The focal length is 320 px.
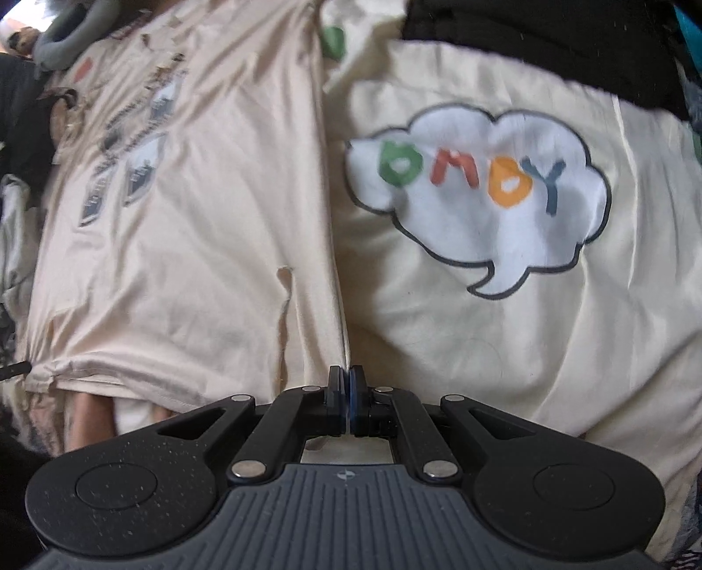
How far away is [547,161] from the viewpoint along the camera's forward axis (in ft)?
0.561

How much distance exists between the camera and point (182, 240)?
0.840 feet

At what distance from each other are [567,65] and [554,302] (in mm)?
185

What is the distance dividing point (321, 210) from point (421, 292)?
78 mm

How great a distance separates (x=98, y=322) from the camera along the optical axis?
0.942 ft

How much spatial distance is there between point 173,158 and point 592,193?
36.8 centimetres

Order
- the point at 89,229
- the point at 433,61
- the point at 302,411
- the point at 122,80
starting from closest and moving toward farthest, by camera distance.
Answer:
the point at 302,411, the point at 433,61, the point at 89,229, the point at 122,80

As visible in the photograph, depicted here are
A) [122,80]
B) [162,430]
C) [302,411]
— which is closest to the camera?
[162,430]

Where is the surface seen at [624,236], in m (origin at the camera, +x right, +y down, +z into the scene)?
(0.169, -0.036, 0.146)

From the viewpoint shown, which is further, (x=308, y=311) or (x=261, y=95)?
(x=261, y=95)

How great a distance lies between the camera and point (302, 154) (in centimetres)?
21.6

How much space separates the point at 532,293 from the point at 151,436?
0.183 meters

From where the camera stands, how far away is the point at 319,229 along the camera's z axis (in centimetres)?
18.8

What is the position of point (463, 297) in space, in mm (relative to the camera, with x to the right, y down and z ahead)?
(67, 2, 185)

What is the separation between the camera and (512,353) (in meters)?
0.168

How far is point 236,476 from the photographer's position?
0.168 feet

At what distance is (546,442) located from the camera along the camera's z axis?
57mm

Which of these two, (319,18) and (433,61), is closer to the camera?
(433,61)

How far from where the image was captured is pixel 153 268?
26.5 centimetres

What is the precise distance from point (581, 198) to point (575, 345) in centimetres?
9.1

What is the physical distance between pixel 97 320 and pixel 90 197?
20.9cm

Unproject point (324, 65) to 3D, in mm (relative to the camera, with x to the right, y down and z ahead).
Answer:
(-22, -202, 238)

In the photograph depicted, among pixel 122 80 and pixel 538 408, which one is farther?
pixel 122 80
